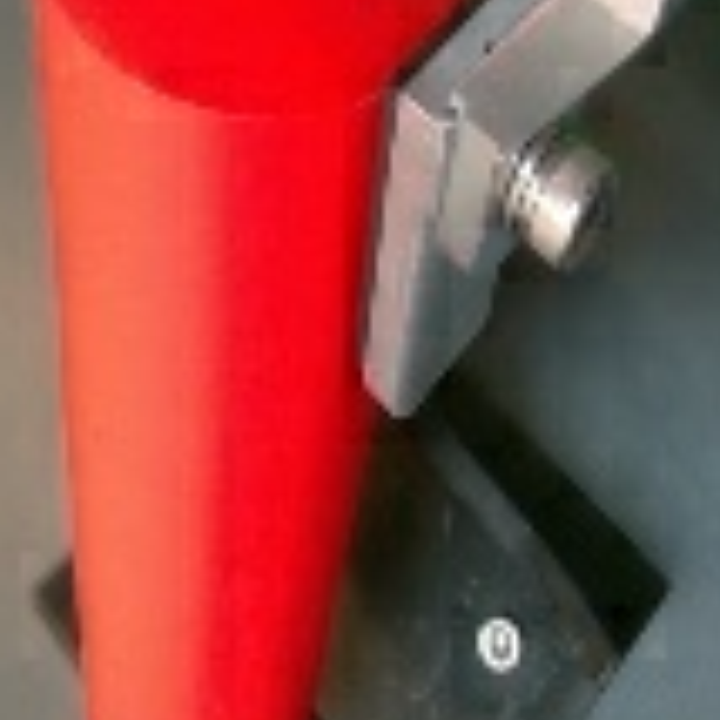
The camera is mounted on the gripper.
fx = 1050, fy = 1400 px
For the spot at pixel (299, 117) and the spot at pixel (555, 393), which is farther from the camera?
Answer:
the spot at pixel (555, 393)
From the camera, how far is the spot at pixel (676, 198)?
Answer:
0.255 meters
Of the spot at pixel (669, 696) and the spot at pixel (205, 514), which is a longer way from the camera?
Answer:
the spot at pixel (669, 696)
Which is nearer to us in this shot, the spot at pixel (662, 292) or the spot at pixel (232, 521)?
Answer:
the spot at pixel (232, 521)
